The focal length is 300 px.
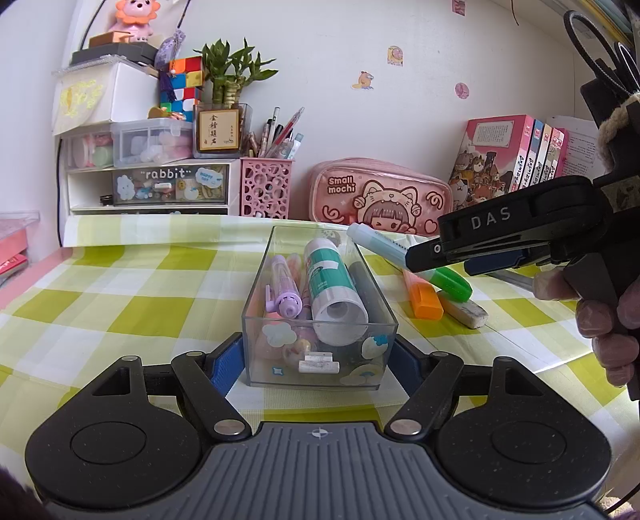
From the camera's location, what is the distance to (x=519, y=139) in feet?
1.057

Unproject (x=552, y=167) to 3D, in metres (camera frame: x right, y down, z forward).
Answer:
(0.359, -0.157, 0.336)

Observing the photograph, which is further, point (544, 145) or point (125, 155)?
point (544, 145)

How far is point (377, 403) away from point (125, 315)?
0.183 m

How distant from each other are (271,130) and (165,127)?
170mm

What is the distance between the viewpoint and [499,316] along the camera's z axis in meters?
0.239

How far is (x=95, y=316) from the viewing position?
17.7 centimetres

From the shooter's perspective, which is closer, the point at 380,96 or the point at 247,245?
the point at 247,245

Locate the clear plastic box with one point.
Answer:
(320,320)

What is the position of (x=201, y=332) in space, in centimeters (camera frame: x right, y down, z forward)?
(-7.8, 4.1, 18.5)

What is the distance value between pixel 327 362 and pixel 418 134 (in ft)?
1.520

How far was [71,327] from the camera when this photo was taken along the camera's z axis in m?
0.158

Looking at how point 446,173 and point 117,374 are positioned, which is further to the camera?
point 446,173

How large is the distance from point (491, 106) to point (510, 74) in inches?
4.02

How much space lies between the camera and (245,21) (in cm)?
34.6

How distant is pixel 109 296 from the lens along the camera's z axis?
20.6 cm

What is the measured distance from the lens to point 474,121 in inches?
17.19

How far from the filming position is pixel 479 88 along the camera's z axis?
1.415 feet
